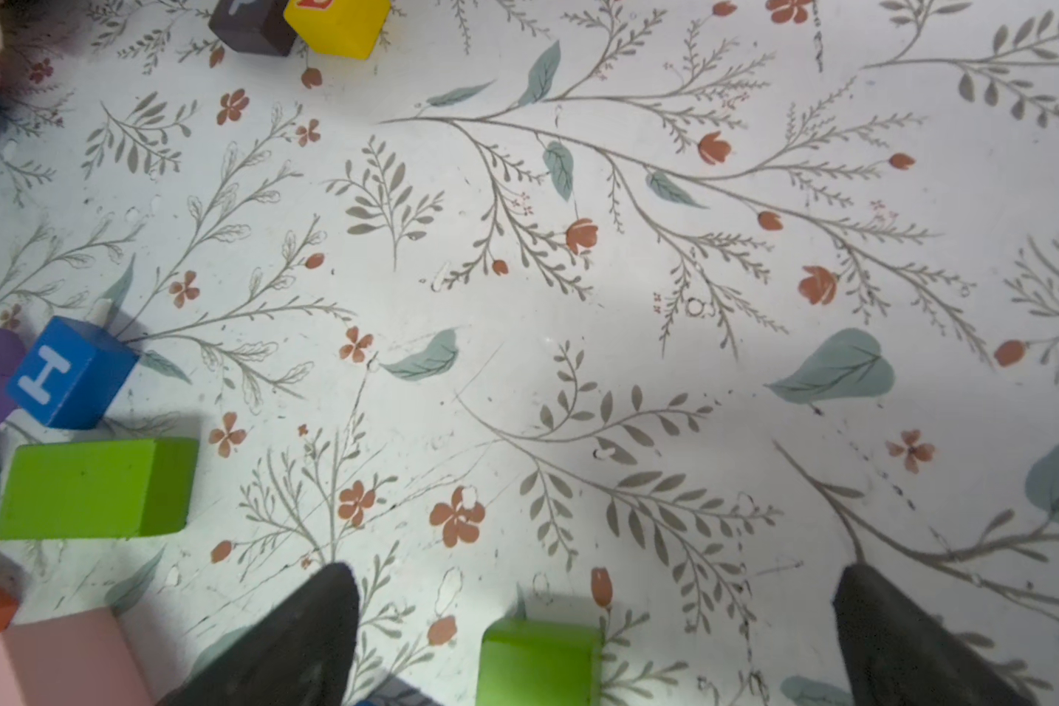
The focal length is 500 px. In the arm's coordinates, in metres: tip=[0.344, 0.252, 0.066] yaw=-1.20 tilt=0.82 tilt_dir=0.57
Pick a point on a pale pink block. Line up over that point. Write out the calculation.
Pale pink block: at (55, 687)
Spot straight below the gripper: (636, 567)
Error right in the picture ≈ -0.164 m
Error up in the picture ≈ -0.032 m
Picture right, in the arm's axes = (cos(yaw), sin(yaw)) = (cos(-1.20), sin(-1.20)) = (0.362, -0.932)
Picture up, in the arm's axes = (-sin(yaw), cos(yaw)) = (0.932, 0.362)
Move = error right · picture right + error up · picture up = -0.164 · (0.362, -0.932) + (-0.032) · (0.932, 0.362) = (-0.089, 0.141) m
New position = tip + move = (0.344, 0.252) + (-0.089, 0.141) = (0.255, 0.393) m
Distance to move = √((-0.089)² + 0.141²) = 0.167 m
Lined up to begin with (within 0.02 m)? 0.167 ≥ 0.02, so no
